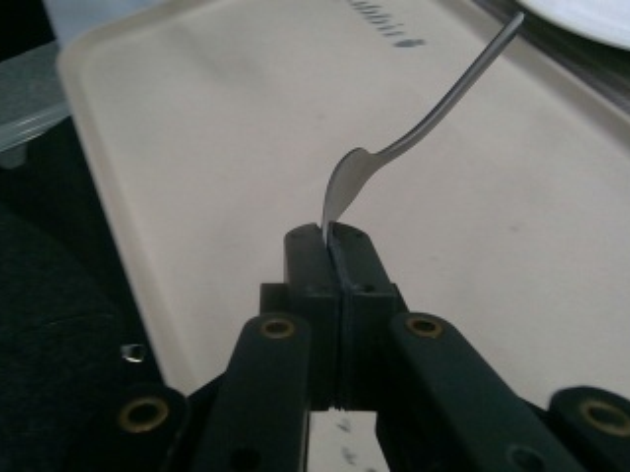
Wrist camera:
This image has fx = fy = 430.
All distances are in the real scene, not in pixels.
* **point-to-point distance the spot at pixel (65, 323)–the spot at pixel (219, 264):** 3.3 in
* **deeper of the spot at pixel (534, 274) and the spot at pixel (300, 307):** The spot at pixel (534, 274)
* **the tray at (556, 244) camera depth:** 8.4 in
